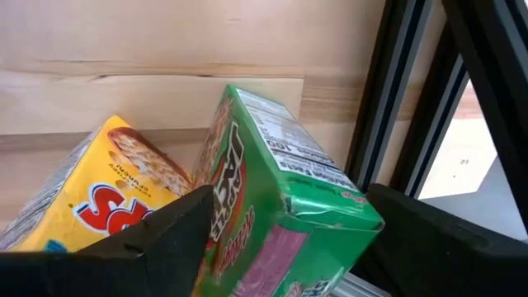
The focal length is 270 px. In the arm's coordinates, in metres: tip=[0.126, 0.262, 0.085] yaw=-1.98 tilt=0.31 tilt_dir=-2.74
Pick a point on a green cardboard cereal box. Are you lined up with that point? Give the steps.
Green cardboard cereal box: at (295, 225)
Spot straight below the gripper: (295, 193)
Offset right in the picture ≈ -0.010 m
Offset up in the picture ≈ 0.015 m, after correcting for the viewing angle (in raw pixels, the point is below the landing spot)
Picture right, in the arm's axes = (cos(yaw), sin(yaw)) = (cos(-1.98), sin(-1.98)) = (-0.398, -0.917)
Picture up, in the arm's axes = (-sin(yaw), cos(yaw)) = (0.917, -0.398)
Move = offset right × picture right + offset up × picture up = -0.010 × (-0.398, -0.917) + 0.015 × (0.917, -0.398) = (0.018, 0.003) m
Goal = tip + move = (0.126, 0.262) + (0.018, 0.003) = (0.144, 0.265) m
Length of the move = √(0.018² + 0.003²) = 0.018 m
Lined up (within 0.02 m)? 0.018 < 0.02, so yes
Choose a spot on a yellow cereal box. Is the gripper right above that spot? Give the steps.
Yellow cereal box: at (116, 180)
Spot straight below the gripper: (295, 193)
Offset right in the picture ≈ -0.078 m
Offset up in the picture ≈ -0.007 m, after correcting for the viewing angle (in raw pixels, the point is above the landing spot)
Picture right, in the arm's axes = (cos(yaw), sin(yaw)) = (cos(-1.98), sin(-1.98)) = (-0.398, -0.917)
Picture up, in the arm's axes = (-sin(yaw), cos(yaw)) = (0.917, -0.398)
Move = offset right × picture right + offset up × picture up = -0.078 × (-0.398, -0.917) + (-0.007) × (0.917, -0.398) = (0.025, 0.074) m
Goal = tip + move = (0.126, 0.262) + (0.025, 0.074) = (0.151, 0.336) m
Length of the move = √(0.025² + 0.074²) = 0.078 m
Lined up (within 0.02 m)? 0.078 ≥ 0.02, so no
